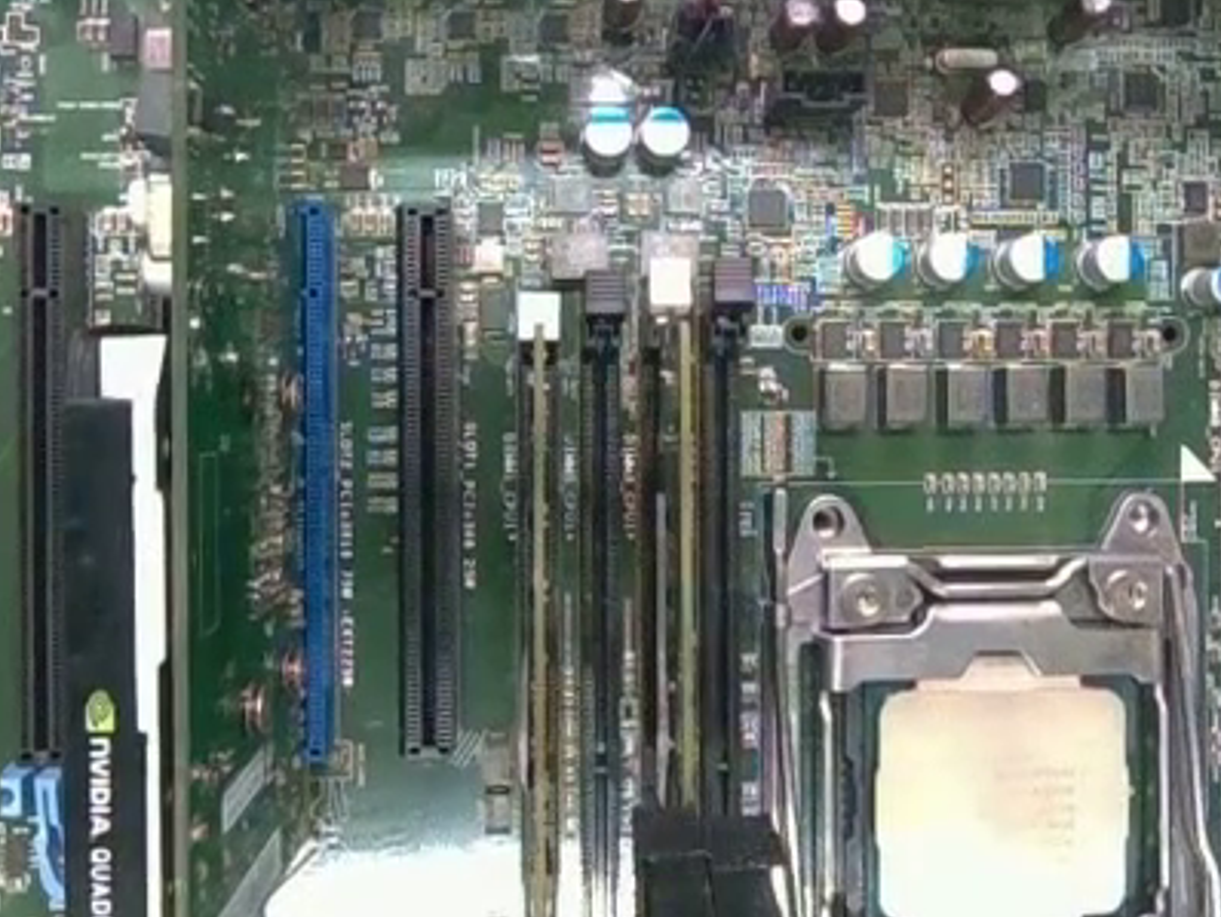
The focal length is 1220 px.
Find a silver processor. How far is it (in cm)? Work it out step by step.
Pixel: (998, 801)
Edge pixels: (876, 794), (1130, 811)
Apparent size = √((1130 - 876)² + (811 - 794)²) = 255 px
Physical size ≈ 4.4 cm
Distance = focal length · physical size / apparent size = 1220 · 4.4 / 255 = 21.1 cm
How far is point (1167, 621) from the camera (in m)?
0.21
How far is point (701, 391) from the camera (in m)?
0.21
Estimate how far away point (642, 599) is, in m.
0.20
